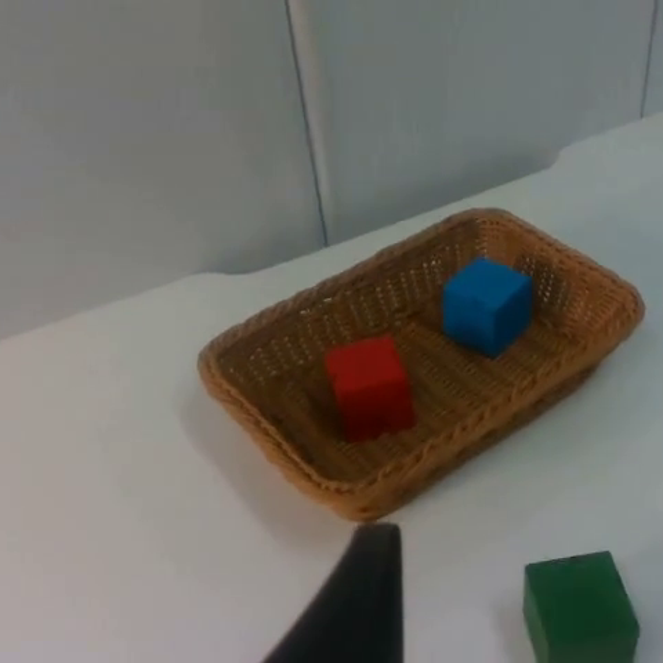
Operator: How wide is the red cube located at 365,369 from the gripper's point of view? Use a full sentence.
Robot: The physical width of the red cube located at 365,369 comes out to 50 millimeters.
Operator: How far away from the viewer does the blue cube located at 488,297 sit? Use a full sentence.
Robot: From where the picture was taken, the blue cube located at 488,297 is about 635 millimeters away.
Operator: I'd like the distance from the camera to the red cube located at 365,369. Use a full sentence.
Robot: The red cube located at 365,369 appears at a camera distance of 584 millimeters.
